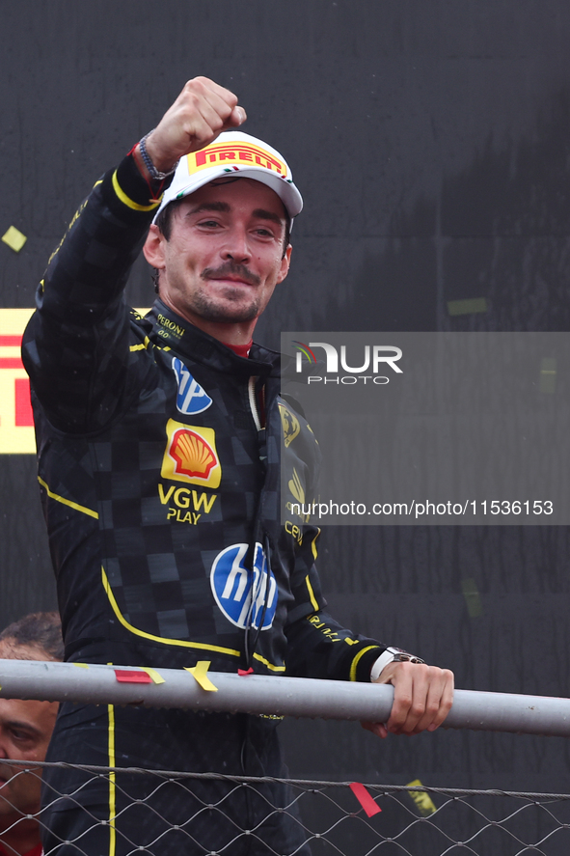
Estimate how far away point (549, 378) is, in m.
13.687
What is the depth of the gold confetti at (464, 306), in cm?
1359.1
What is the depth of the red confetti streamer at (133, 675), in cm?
1132.0
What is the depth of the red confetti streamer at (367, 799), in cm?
1145.4
